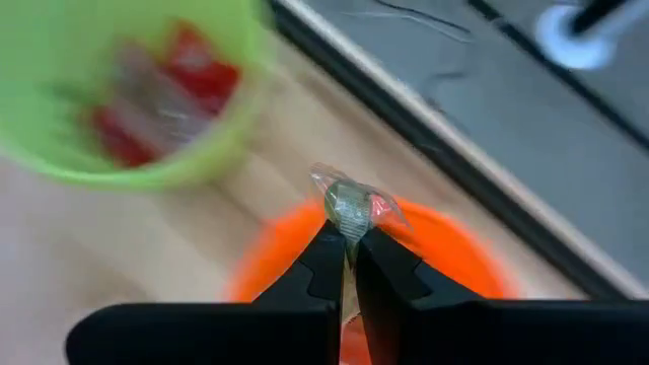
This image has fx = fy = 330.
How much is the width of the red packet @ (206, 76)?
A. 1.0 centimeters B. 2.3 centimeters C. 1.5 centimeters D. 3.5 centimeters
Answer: D
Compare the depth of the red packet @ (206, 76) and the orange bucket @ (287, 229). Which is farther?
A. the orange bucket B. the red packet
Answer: B
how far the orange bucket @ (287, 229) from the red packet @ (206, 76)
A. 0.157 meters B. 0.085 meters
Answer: A
